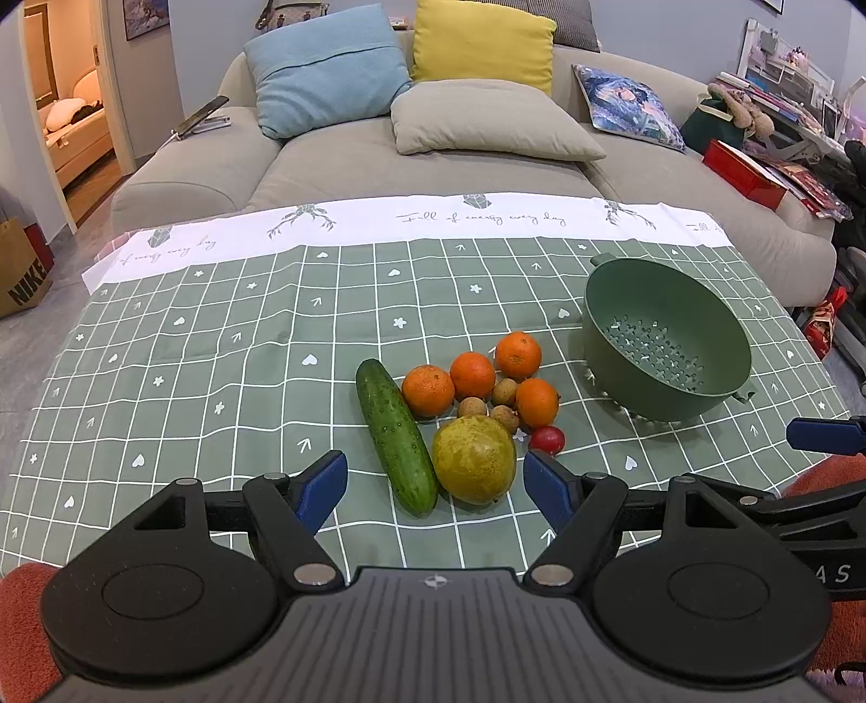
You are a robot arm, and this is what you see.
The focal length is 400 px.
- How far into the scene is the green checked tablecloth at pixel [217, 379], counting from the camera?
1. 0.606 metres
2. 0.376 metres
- 2.
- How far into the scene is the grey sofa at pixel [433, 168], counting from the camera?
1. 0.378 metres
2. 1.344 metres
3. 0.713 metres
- 3.
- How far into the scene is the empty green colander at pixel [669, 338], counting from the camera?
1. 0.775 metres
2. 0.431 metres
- 2.
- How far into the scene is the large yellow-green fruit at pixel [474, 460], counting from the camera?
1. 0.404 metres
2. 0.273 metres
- 2.
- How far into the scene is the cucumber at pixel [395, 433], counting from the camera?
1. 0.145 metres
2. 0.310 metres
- 2.
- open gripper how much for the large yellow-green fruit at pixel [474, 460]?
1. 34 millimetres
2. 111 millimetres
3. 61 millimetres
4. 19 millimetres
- 3.
